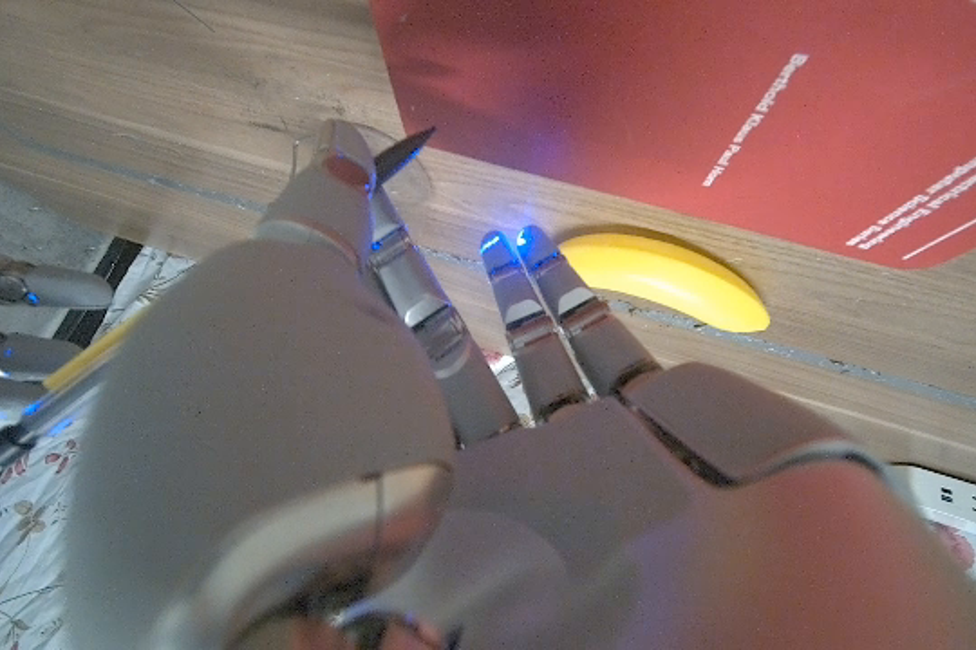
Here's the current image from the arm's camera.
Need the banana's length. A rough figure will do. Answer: Approximately 14 centimeters
